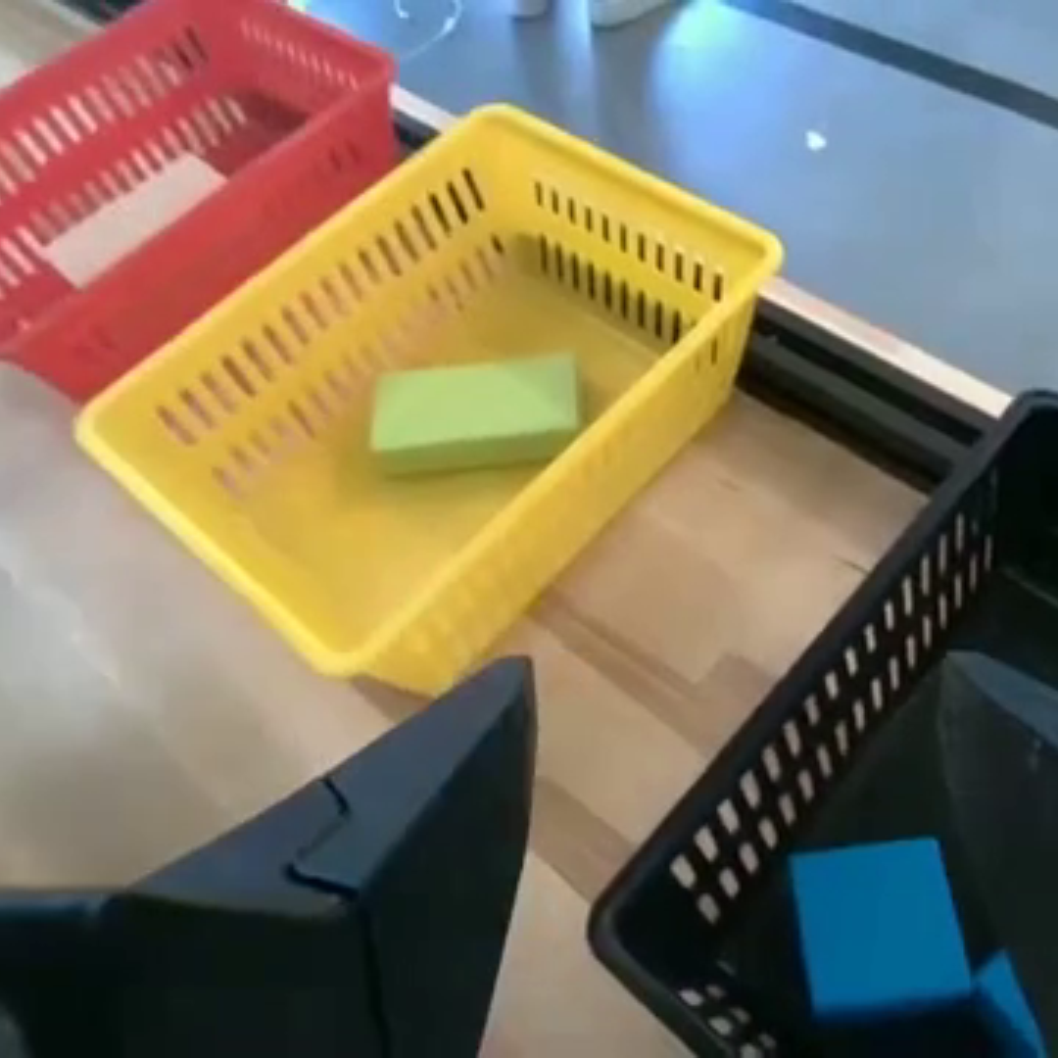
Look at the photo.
Prompt: If the light green block located at (468, 415) and the small blue cube block located at (880, 924) were packed into a tray keeping their left-to-right order from the photo, which end would the small blue cube block located at (880, 924) go in, right or left?
Response: right

Prompt: Which way would a fan aimed from the light green block located at (468, 415) at the small blue cube block located at (880, 924) push the air, right or left as seen by the camera?
Response: right

Prompt: Rejecting the object shown lower in the frame, which of the small blue cube block located at (880, 924) or the light green block located at (468, 415) would be chosen?
Response: the light green block

Prompt: Someone ordered these by distance from the lens, farthest first: the small blue cube block located at (880, 924), then the light green block located at (468, 415). Is that correct or wrong?
Response: wrong

